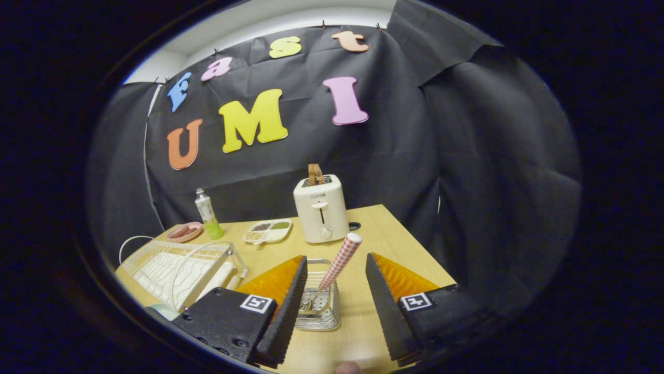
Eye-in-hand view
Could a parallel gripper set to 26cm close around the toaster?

yes

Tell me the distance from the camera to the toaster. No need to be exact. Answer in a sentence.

Relative to the camera, the toaster sits at a depth of 39cm.

